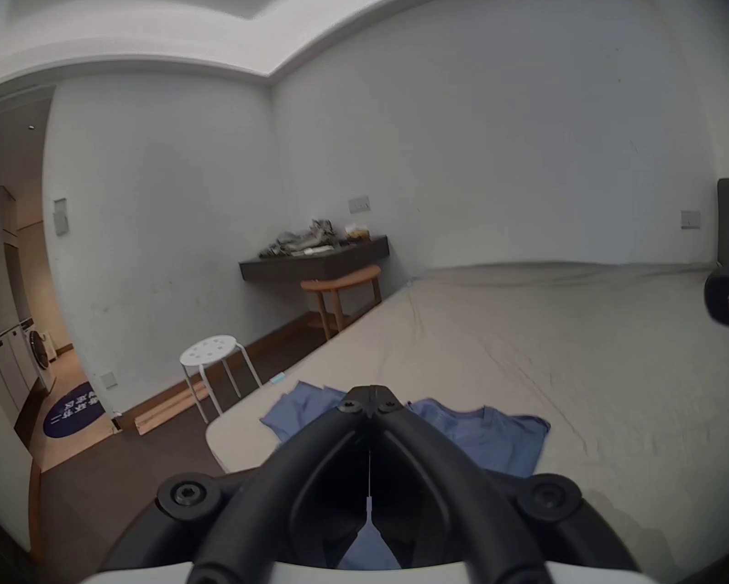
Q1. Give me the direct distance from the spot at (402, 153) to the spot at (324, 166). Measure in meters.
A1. The distance is about 0.65 meters.

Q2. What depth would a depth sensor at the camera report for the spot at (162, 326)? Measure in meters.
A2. About 1.36 meters from the camera.

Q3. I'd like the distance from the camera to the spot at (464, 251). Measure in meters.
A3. About 1.48 meters from the camera.

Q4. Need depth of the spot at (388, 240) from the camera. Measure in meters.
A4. Somewhere near 1.75 meters.

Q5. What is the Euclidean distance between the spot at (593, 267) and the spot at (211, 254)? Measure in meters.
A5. Around 2.38 meters.

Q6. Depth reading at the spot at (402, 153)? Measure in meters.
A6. The spot at (402, 153) sits about 1.47 meters away.

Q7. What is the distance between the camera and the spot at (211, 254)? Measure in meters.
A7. About 1.63 meters.

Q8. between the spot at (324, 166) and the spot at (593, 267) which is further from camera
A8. The spot at (324, 166) is more distant.

